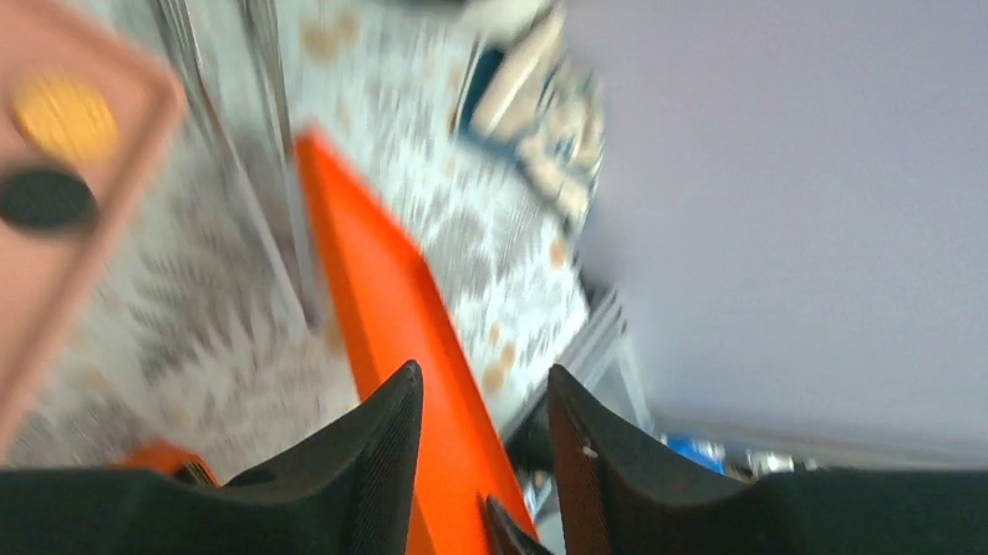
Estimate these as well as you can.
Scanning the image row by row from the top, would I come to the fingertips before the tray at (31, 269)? No.
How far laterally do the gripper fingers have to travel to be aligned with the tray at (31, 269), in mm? Left 272 mm.
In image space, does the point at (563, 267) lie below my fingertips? No.
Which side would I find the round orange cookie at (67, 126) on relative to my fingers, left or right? Left.
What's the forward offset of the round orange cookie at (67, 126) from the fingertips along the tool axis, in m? 0.202 m.
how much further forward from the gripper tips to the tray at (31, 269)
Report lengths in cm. 13.4 cm.
